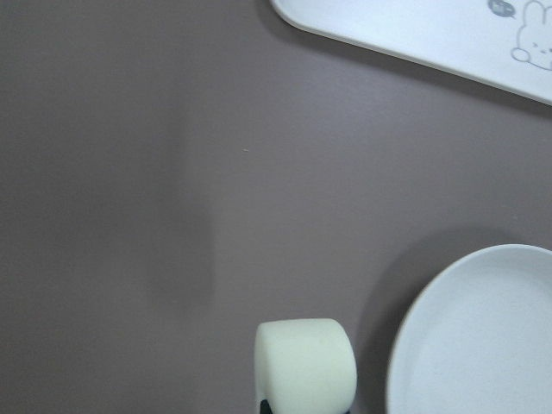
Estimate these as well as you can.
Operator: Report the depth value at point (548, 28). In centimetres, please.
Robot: About 35.1 centimetres from the camera.
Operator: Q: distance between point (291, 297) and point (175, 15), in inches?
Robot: 8.4 inches or so.
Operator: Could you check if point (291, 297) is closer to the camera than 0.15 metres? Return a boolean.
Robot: false
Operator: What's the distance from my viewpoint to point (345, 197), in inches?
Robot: Point (345, 197) sits about 11.5 inches away.
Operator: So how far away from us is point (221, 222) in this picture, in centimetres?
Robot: About 27.0 centimetres from the camera.
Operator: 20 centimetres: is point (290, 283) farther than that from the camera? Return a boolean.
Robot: true
